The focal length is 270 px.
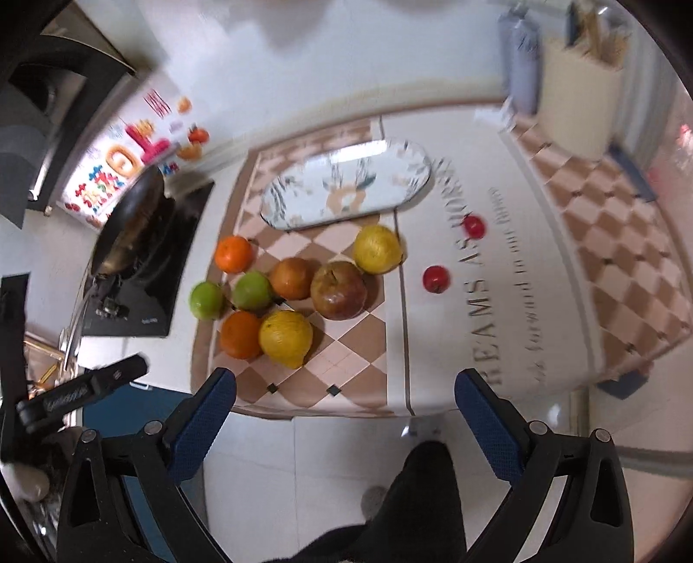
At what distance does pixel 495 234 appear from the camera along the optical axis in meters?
0.300

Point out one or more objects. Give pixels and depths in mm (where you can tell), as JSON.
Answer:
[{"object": "yellow fruit", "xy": [286, 333], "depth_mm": 282}, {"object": "black pan", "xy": [126, 220]}, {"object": "grey can", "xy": [519, 65]}, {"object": "cream utensil holder", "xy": [581, 86]}]

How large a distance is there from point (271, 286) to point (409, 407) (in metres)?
0.229

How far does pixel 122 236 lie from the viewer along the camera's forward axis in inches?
14.48

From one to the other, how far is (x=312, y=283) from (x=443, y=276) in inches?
5.79

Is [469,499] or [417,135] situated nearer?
[417,135]

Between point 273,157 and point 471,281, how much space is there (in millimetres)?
484

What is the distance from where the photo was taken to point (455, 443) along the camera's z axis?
32.72 inches

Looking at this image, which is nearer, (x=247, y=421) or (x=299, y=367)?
(x=299, y=367)

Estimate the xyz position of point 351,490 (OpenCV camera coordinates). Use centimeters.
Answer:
(2.5, 80.1, 87.9)

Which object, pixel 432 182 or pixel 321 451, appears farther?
pixel 321 451

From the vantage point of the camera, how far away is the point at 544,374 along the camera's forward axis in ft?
0.720

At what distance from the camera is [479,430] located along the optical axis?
85 mm

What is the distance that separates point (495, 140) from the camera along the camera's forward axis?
1.178ft

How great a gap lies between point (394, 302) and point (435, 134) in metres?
0.334

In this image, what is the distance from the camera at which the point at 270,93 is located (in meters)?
0.444

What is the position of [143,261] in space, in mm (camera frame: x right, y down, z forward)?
(-438, -71, 458)

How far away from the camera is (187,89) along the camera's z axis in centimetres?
38.6
